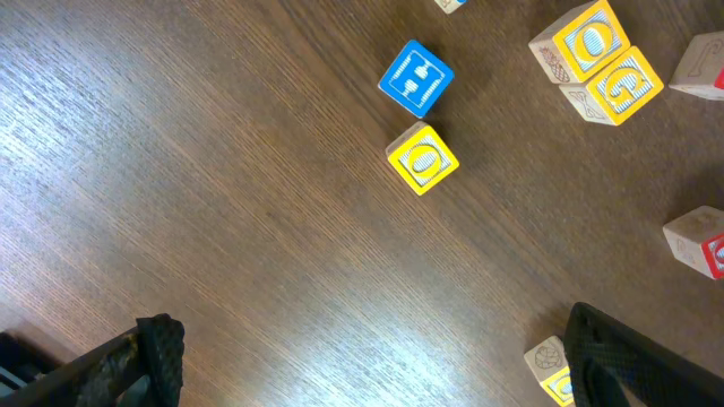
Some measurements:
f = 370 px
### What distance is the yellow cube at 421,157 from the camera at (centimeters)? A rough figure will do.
I'd say 21 centimeters.

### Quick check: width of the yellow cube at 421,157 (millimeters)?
Somewhere near 30 millimeters.

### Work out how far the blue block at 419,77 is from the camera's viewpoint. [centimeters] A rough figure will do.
It's 20 centimeters away.

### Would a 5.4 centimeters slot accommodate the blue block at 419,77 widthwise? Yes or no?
yes

